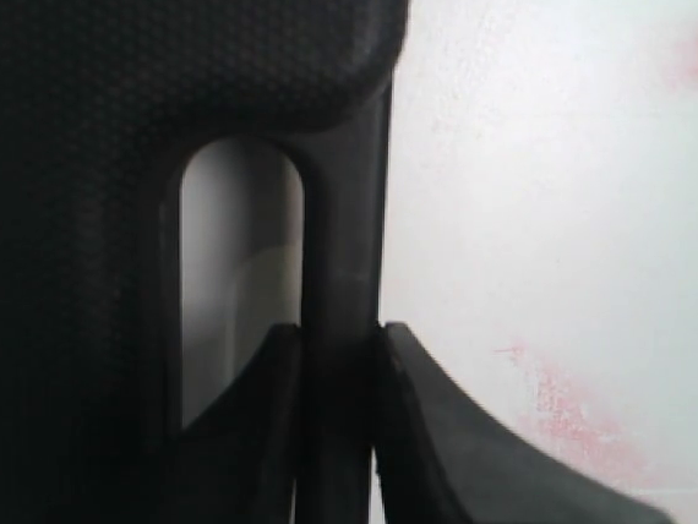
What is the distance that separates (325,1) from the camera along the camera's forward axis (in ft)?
0.263

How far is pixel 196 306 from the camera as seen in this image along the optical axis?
0.133m

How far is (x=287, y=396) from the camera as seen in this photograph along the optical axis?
0.090 m

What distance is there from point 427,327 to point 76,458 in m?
0.078

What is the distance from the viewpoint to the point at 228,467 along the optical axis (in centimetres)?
6.8

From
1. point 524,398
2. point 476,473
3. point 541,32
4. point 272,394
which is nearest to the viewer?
point 476,473

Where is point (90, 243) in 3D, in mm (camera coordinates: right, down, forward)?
(-38, -3, 87)

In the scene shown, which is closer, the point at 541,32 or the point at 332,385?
the point at 332,385

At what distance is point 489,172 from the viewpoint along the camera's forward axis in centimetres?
13.6

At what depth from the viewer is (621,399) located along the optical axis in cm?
15.5

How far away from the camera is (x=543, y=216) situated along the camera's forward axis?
0.140 meters

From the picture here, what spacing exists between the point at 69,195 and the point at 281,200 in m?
0.052

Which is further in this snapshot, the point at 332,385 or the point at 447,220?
the point at 447,220

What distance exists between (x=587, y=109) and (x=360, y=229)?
0.066m

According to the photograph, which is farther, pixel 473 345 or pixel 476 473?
pixel 473 345

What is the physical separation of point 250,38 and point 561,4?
0.081 metres

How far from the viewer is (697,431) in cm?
16.1

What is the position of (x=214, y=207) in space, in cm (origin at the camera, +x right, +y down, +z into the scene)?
(-2.9, -1.2, 12.8)

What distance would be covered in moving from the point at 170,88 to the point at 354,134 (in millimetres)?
32

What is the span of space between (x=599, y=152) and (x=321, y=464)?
0.091m

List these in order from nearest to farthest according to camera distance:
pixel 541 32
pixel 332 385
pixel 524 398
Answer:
1. pixel 332 385
2. pixel 541 32
3. pixel 524 398

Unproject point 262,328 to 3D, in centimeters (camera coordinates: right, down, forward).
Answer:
(-2.0, 1.5, 13.8)

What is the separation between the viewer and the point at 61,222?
8.5cm
